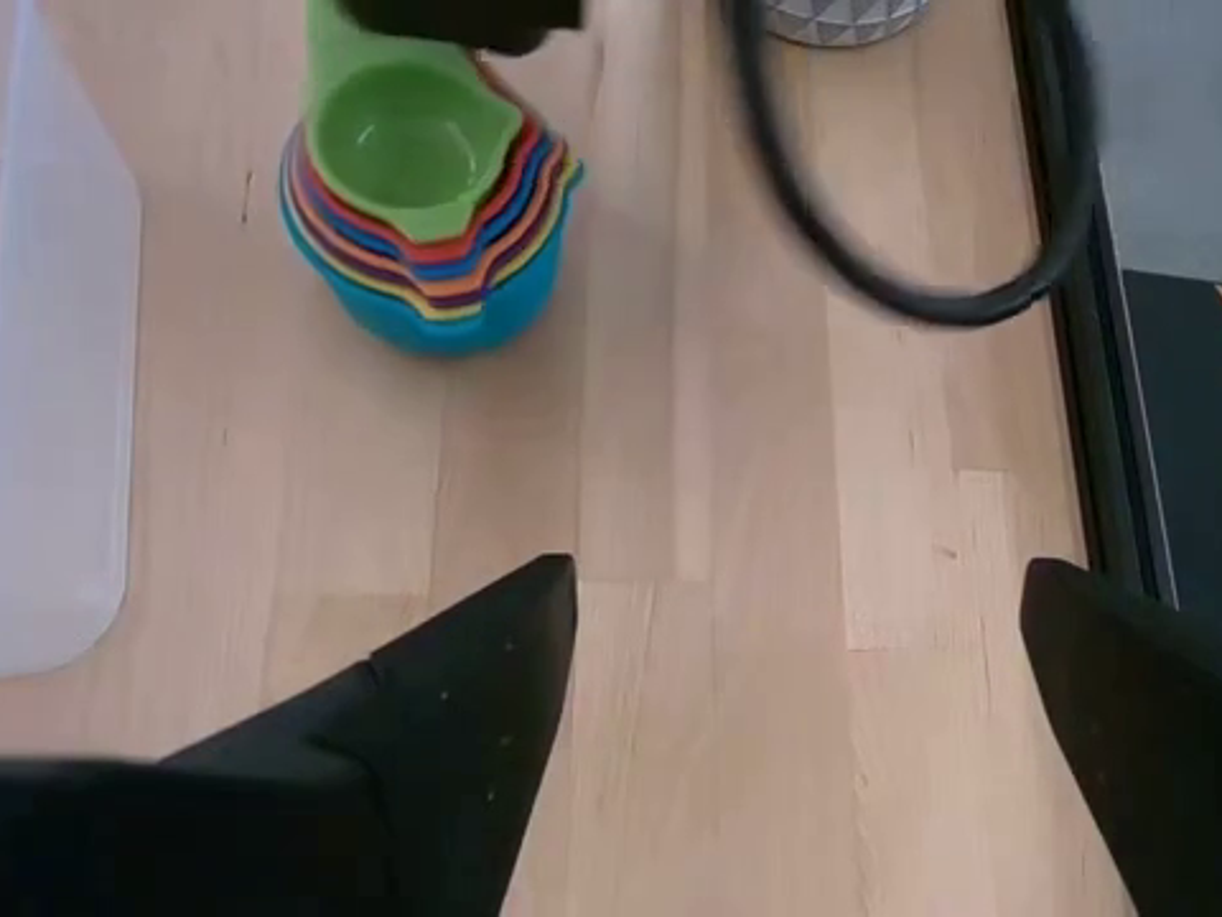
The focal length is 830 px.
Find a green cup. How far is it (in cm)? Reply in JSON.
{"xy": [411, 133], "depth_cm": 24.4}
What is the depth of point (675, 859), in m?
0.253
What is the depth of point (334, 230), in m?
0.236
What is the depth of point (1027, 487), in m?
0.318
